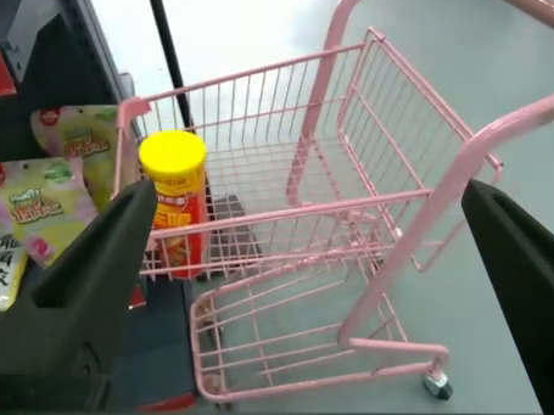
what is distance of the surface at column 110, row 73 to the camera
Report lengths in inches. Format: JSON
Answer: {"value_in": 28.2}
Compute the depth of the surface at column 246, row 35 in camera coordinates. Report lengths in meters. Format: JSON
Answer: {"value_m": 2.392}
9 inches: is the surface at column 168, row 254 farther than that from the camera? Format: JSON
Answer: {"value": true}
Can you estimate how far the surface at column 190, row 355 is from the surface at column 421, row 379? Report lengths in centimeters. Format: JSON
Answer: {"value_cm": 62.9}
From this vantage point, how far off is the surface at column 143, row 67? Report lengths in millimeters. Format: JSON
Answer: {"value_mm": 2093}
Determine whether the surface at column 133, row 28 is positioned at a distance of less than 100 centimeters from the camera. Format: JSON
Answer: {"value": false}
